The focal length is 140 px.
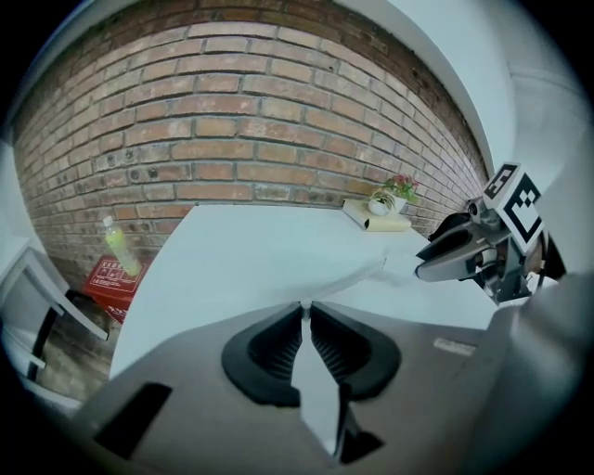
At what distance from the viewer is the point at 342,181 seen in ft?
1.48

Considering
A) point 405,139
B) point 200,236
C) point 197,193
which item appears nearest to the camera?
point 200,236

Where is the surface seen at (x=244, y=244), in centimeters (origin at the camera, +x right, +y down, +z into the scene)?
(-10.9, 1.8, 26.0)

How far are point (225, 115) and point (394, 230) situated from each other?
0.61m

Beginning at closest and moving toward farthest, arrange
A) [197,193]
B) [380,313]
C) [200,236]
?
1. [380,313]
2. [200,236]
3. [197,193]

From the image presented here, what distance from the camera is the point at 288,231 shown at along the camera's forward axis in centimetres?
32.7

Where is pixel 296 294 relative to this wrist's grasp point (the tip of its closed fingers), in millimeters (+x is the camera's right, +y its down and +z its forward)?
(-14, 32, 82)

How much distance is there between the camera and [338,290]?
208mm

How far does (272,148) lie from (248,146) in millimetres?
65

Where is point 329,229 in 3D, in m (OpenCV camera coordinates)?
(0.078, -0.014, 0.369)

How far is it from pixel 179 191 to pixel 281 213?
0.32 meters

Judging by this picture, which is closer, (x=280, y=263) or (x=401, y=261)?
(x=280, y=263)

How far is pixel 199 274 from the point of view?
0.596 ft

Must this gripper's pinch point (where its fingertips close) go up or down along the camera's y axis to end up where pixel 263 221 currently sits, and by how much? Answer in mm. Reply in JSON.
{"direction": "up", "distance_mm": 88}

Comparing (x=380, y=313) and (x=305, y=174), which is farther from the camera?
(x=305, y=174)

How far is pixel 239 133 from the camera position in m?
0.30

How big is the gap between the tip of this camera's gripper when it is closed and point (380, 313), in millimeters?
148

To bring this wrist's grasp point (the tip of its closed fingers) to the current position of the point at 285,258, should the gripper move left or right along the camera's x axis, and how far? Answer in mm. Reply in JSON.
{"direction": "left", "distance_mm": 36}

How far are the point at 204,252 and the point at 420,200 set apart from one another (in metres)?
0.94

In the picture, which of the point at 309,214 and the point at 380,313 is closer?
the point at 380,313

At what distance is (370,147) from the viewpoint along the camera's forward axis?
402mm

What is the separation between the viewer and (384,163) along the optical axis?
1.476 ft

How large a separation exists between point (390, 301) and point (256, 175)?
1.414 feet

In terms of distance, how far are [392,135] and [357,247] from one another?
441mm

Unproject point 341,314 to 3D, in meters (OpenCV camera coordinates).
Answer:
(0.027, 0.053, 0.083)

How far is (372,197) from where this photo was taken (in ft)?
1.21

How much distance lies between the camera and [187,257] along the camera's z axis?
0.658 feet
